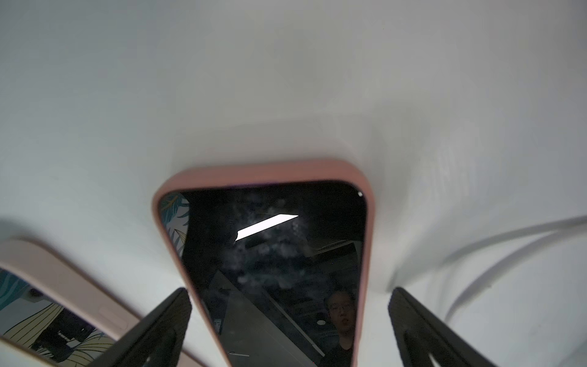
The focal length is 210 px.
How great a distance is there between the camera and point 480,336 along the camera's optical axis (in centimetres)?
11.4

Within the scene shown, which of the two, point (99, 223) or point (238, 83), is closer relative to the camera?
point (238, 83)

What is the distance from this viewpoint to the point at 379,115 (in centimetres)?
6.4

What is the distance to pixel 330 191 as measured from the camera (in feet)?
0.22

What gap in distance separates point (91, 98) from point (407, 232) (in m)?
0.12

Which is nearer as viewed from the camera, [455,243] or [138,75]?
[138,75]

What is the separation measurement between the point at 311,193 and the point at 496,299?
110 millimetres

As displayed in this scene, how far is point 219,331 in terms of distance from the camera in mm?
109

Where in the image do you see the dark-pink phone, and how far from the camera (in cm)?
(272, 254), 8.2 cm

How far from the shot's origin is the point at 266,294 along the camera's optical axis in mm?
93

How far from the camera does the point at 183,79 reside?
0.06m

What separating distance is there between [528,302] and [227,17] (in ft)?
0.55

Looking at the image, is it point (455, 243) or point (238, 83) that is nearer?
point (238, 83)

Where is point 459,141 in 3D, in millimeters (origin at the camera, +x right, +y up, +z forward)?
(55, 12, 66)

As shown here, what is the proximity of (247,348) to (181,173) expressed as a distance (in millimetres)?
99

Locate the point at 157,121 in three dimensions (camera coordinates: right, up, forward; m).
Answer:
(-0.043, 0.018, 0.068)

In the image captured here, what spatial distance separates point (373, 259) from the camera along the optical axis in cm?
9.2

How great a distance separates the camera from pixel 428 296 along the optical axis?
10.1 centimetres
